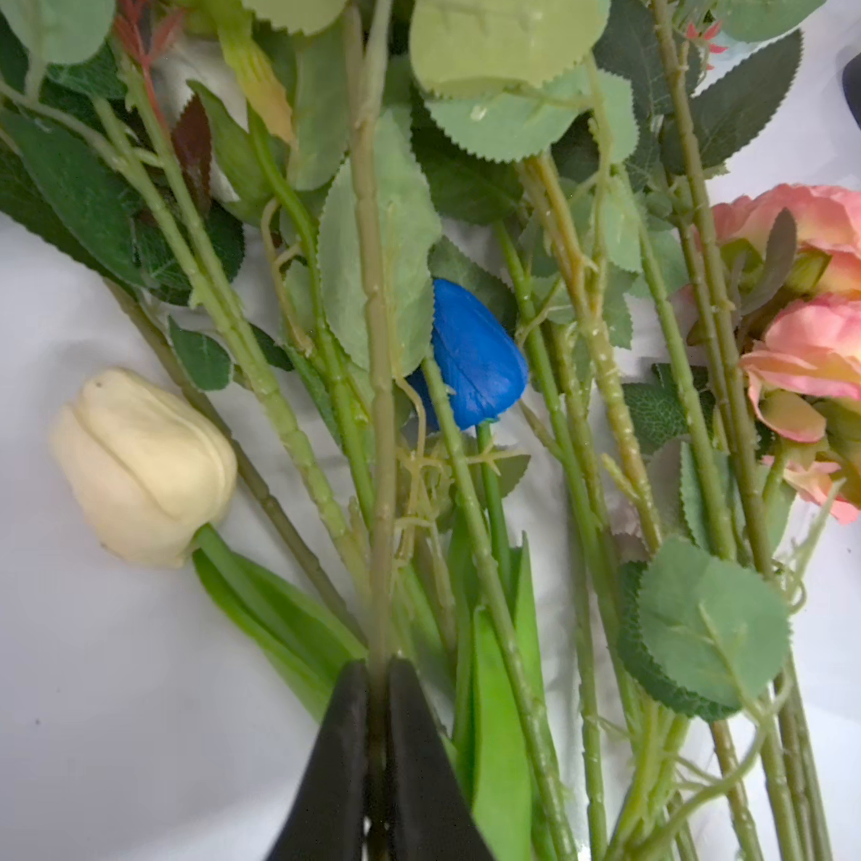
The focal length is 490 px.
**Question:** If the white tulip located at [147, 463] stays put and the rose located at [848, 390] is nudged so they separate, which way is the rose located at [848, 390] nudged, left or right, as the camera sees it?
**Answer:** right

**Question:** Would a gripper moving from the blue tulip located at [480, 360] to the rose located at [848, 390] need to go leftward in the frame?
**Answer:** no

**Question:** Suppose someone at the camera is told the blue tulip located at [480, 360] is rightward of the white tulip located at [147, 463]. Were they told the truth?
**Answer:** yes

